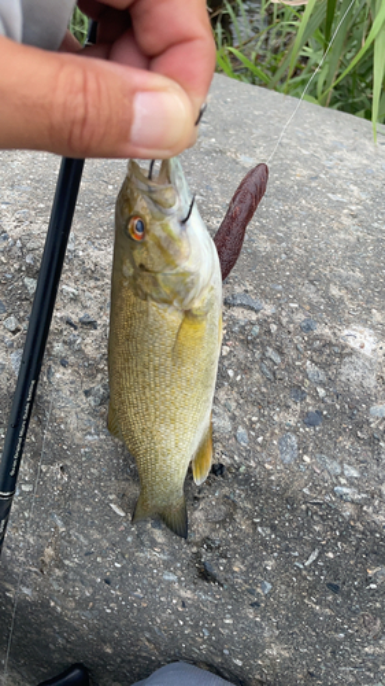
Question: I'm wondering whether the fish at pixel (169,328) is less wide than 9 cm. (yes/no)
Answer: yes

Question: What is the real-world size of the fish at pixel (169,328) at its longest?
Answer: Maybe 16.0 cm.

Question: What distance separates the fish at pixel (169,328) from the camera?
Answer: 39.2 cm.

